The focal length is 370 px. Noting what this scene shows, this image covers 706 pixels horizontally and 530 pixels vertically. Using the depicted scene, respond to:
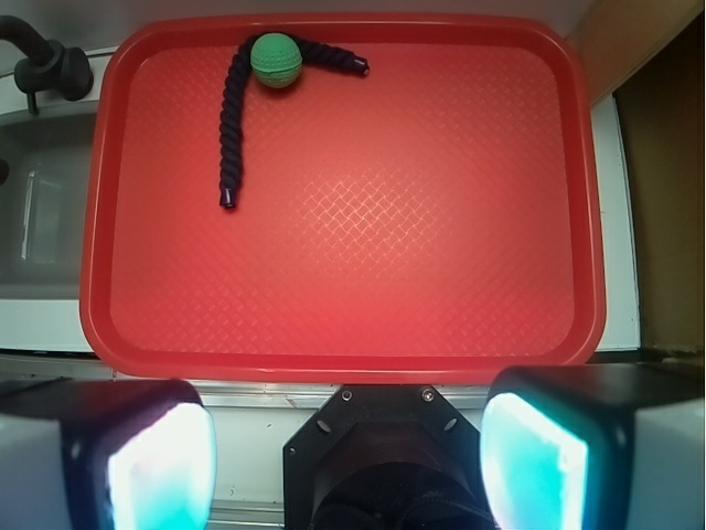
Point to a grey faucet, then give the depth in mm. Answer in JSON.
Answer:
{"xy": [45, 66], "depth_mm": 293}

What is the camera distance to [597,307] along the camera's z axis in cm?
28.3

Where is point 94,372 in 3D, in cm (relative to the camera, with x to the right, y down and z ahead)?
(-21.4, 9.1, 31.0)

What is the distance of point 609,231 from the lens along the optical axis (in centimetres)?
31.5

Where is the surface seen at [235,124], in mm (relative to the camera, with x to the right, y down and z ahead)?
(-86, -126, 310)

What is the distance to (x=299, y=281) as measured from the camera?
0.988 ft

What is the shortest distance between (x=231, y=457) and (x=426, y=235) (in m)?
0.248

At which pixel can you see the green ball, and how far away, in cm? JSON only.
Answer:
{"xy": [276, 59], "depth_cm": 30.0}

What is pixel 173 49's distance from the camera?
1.064 ft

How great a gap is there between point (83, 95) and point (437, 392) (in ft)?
1.372

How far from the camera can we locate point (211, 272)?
30.3 centimetres

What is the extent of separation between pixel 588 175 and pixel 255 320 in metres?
0.304

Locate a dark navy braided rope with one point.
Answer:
(232, 123)

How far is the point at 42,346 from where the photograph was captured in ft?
1.032

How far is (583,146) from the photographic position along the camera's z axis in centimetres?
29.7

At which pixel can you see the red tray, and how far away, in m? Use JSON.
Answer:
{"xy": [353, 358], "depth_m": 0.291}

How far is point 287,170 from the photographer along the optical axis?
1.019ft

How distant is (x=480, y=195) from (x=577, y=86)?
0.133m
